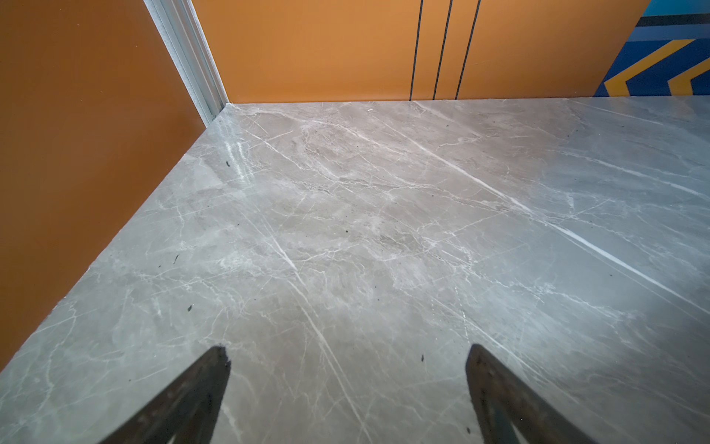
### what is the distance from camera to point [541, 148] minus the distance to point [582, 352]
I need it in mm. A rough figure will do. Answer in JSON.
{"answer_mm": 132}

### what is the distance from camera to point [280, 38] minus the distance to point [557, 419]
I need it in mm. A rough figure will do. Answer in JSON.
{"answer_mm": 316}

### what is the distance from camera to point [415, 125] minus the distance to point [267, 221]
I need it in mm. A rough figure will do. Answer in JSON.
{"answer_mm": 93}

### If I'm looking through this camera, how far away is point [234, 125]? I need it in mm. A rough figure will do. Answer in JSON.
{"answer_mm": 367}

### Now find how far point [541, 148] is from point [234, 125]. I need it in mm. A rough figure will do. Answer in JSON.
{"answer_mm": 401}

